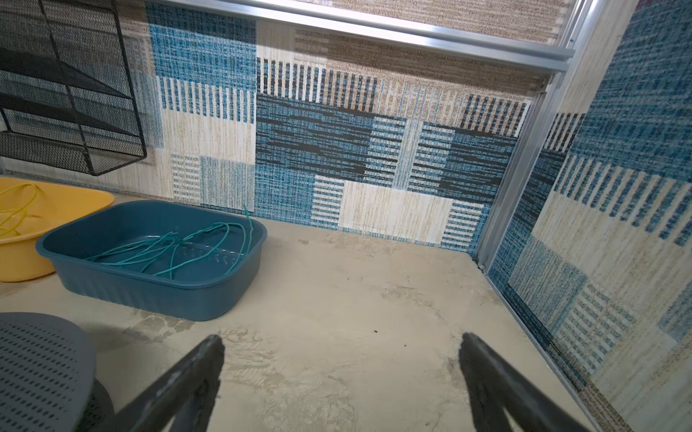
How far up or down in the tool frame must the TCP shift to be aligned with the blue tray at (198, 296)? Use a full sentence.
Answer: For the arm to point straight at the blue tray at (198, 296), its up/down shift in the end effector's frame is 11.1 cm down.
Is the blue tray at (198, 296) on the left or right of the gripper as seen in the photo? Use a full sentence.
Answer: To bring the tool in line with the blue tray at (198, 296), nudge it left.
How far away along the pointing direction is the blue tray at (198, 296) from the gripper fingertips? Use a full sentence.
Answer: The along-axis distance from the fingertips to the blue tray at (198, 296) works out to 14.3 cm.
